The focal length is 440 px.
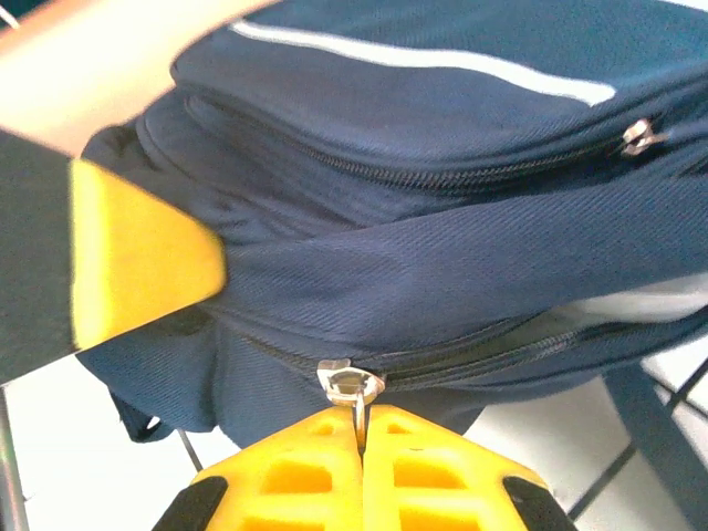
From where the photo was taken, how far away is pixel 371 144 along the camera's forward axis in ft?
0.338

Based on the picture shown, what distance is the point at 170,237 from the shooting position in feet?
0.308

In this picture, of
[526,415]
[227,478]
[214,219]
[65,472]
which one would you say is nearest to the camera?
[227,478]

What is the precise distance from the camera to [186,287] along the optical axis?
9.7 cm

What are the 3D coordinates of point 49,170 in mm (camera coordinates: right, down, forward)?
(-53, -17, 75)

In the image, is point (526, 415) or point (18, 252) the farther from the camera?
point (526, 415)

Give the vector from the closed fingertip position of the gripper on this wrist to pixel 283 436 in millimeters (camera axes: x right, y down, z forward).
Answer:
(-14, -5, -17)

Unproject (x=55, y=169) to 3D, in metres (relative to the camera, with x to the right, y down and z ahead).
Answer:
(-0.052, -0.018, 0.076)

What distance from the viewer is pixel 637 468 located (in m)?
0.185

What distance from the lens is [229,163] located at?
5.05 inches

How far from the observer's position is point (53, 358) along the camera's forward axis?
2.90 inches

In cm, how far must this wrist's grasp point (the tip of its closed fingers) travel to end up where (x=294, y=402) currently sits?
2.9

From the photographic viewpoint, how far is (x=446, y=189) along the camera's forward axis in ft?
0.331

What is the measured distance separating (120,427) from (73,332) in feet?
0.758

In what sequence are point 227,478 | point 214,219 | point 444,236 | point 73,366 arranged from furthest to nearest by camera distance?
point 73,366, point 214,219, point 444,236, point 227,478

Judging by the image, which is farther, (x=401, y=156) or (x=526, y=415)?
(x=526, y=415)

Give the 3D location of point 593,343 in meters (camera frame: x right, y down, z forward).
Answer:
(0.059, 0.018, 0.107)

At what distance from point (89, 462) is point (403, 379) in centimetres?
25.1

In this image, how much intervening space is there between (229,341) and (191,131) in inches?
2.81

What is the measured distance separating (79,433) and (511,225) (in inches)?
11.79

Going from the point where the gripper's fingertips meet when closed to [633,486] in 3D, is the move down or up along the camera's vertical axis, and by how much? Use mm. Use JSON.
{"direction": "down", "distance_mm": 57}

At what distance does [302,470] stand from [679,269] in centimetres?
8.4

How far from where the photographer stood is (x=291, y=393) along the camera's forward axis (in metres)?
0.116

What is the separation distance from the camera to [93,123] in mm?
471

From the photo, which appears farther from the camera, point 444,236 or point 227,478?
point 444,236

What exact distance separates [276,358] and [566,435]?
0.507 feet

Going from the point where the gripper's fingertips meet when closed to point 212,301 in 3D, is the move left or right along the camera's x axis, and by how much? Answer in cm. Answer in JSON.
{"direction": "left", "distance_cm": 3.8}
